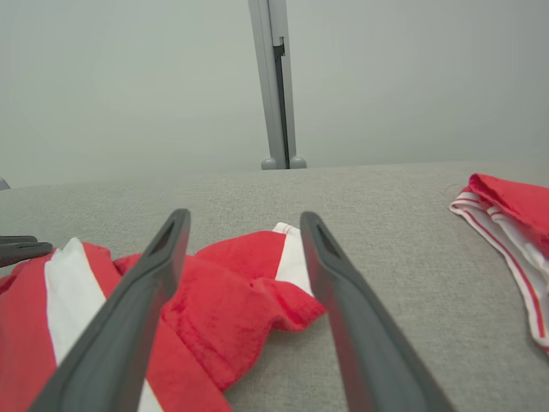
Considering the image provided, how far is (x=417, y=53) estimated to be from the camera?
542 mm

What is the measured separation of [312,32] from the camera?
541 millimetres

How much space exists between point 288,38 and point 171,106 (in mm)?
308

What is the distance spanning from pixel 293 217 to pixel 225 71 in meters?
0.450

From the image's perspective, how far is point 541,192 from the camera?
0.245 meters

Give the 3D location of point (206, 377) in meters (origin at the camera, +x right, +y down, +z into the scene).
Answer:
(-0.035, 0.089, 0.143)

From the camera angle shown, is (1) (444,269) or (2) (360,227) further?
(2) (360,227)

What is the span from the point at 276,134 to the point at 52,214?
480mm

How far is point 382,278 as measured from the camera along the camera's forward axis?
22.3 centimetres

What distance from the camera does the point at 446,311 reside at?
19.7 centimetres

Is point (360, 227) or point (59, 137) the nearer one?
point (360, 227)

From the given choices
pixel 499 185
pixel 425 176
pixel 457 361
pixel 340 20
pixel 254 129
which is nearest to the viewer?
pixel 457 361

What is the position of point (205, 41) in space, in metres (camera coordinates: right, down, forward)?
(-0.145, -0.346, 0.568)

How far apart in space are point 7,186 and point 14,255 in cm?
101.7

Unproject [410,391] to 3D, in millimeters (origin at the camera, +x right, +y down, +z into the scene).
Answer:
(25, 34, 54)

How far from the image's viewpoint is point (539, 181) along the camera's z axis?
324 millimetres

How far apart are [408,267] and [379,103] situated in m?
0.470

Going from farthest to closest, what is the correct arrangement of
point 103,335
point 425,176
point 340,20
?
point 340,20 > point 425,176 > point 103,335

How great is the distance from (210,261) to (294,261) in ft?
0.210

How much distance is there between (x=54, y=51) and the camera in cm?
60.9

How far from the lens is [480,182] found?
0.861 ft

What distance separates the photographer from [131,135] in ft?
2.339

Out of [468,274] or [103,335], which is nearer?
[103,335]
